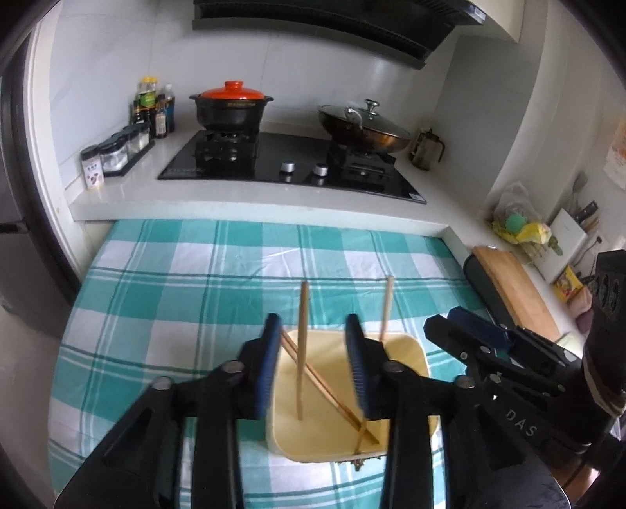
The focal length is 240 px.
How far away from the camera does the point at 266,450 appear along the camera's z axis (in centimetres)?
22.6

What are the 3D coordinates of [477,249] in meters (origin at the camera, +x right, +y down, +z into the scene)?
(0.430, -0.024, 0.519)

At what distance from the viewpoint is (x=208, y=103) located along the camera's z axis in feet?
1.673

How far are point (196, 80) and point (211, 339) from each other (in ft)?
3.064

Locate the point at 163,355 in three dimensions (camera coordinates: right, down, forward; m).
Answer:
(-0.211, 0.138, 0.281)

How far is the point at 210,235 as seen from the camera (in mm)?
461

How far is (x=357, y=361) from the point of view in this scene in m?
0.094

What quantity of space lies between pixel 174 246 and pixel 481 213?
94.7 cm

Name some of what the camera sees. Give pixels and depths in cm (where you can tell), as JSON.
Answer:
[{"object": "wooden cutting board", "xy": [513, 285], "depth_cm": 44.2}, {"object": "knife block", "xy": [567, 238]}, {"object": "hob", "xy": [290, 164], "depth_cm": 57.9}, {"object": "green checked tablecloth", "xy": [188, 297], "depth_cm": 36.0}, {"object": "red-lidded pot", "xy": [232, 105], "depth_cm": 51.7}, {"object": "wok", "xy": [364, 125]}]

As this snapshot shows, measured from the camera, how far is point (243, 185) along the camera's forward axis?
526mm

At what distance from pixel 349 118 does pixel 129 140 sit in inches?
23.93

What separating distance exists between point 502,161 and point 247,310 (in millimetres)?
883

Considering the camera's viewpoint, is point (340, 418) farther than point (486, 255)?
No

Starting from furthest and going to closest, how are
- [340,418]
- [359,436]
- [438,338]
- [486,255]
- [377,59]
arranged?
1. [377,59]
2. [486,255]
3. [340,418]
4. [359,436]
5. [438,338]

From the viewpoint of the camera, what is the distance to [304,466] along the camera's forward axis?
0.219 meters

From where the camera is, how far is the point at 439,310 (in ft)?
1.474

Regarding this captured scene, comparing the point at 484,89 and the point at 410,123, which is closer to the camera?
the point at 484,89

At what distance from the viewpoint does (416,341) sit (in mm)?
240
